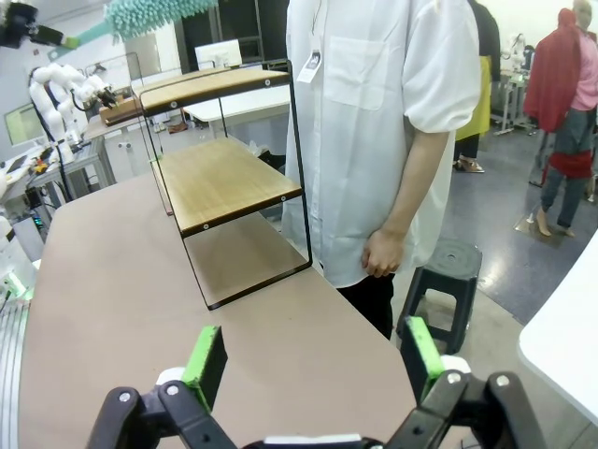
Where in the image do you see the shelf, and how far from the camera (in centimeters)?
[225,179], 59.6 centimeters

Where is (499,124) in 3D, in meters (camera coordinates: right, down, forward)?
(2.664, -1.443, 3.782)

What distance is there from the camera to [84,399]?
1.298 feet

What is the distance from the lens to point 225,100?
218.4 centimetres

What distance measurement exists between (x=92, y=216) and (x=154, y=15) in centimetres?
63.2

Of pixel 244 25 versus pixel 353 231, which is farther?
pixel 244 25

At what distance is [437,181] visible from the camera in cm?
66.3

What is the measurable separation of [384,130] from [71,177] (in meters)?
2.53

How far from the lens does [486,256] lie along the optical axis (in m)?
1.77

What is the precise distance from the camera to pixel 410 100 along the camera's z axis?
54.8 cm

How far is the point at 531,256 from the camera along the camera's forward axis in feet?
5.59

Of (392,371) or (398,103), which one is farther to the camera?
(398,103)

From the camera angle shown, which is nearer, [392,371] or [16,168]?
[392,371]

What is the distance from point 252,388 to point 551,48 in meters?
2.14

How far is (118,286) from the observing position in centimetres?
62.0

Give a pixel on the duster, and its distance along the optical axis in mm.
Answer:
(154, 14), 550 mm

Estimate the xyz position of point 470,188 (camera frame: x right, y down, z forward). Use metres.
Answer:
(1.383, -0.362, 2.473)

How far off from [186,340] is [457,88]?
0.62 m

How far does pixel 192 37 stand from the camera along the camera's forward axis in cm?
581.7

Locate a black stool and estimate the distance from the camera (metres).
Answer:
(448, 271), 1.192 metres
